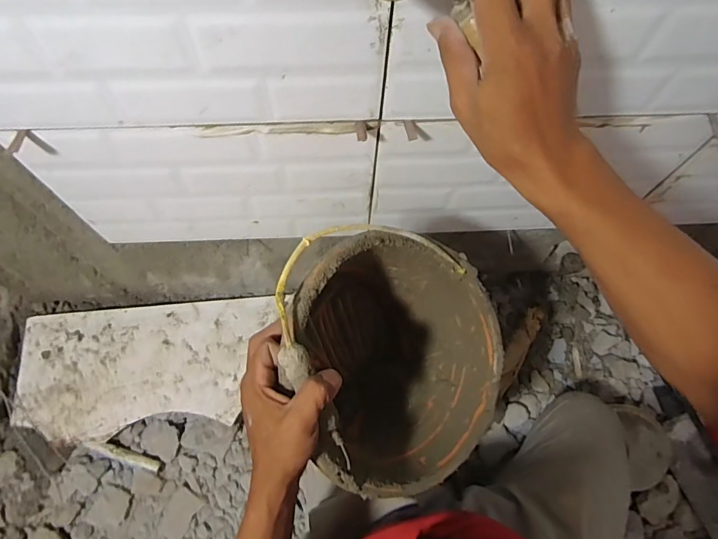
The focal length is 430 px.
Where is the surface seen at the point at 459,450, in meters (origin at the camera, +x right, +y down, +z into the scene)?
(0.116, 0.209, 0.497)

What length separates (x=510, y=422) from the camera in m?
0.84

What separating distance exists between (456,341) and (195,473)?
0.58 meters

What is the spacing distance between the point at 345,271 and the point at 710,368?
0.44m

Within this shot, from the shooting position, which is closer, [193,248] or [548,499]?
[548,499]

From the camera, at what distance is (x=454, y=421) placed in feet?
1.76

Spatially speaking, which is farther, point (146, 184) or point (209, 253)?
point (209, 253)

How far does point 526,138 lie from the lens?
282mm

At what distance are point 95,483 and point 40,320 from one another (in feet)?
1.10

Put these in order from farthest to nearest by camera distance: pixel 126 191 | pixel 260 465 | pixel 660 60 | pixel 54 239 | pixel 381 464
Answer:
pixel 54 239 > pixel 126 191 > pixel 381 464 > pixel 660 60 > pixel 260 465

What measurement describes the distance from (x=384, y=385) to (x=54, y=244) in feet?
1.87

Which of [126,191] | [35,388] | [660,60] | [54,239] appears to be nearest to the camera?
[660,60]

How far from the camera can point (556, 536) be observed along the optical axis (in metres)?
0.56

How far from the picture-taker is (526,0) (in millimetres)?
262

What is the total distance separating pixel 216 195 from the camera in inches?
22.51

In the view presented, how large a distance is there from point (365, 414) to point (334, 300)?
0.570ft

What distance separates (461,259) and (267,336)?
0.767 feet

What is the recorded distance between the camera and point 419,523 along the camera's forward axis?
491 mm

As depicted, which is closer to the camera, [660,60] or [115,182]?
[660,60]

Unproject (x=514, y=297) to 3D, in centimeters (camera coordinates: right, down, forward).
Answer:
(32.3, 5.8, 89.4)

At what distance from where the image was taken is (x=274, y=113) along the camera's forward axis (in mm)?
443

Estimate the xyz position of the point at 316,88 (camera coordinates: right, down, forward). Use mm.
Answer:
(-42, -178, 422)

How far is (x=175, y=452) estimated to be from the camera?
32.25 inches
